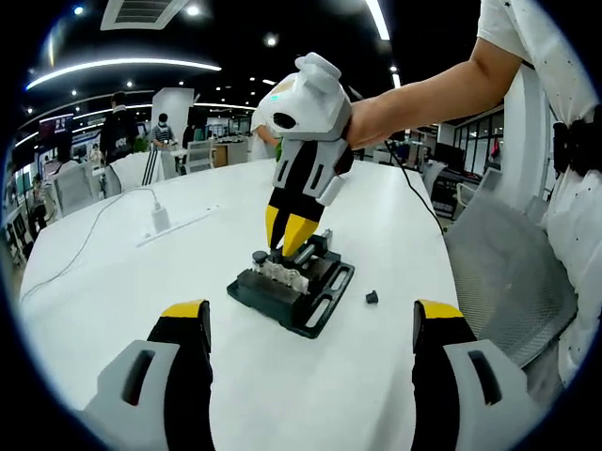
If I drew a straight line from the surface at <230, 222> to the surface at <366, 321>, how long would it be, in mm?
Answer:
366
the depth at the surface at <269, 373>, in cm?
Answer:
14.7
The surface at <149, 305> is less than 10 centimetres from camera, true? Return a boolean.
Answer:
false
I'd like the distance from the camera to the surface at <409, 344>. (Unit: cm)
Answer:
17.7
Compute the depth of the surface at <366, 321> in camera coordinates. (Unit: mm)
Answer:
215
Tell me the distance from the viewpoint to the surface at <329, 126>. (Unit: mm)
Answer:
166
